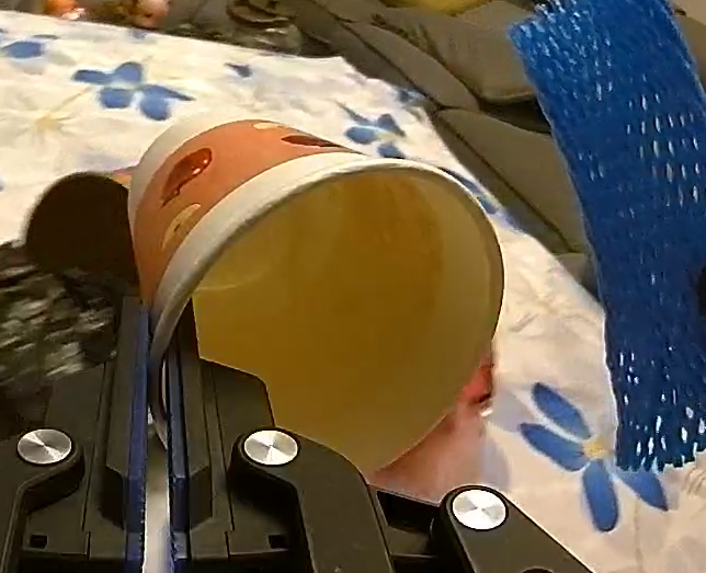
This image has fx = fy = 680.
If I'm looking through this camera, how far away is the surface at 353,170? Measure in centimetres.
Its depth is about 10.9 centimetres.

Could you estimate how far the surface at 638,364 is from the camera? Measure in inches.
8.6 inches from the camera.

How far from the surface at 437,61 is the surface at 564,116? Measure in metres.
It's about 1.936 metres.

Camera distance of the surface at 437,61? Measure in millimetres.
Roughly 2037 millimetres.

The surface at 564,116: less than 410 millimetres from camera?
Yes.

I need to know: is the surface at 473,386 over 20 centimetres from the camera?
Yes.

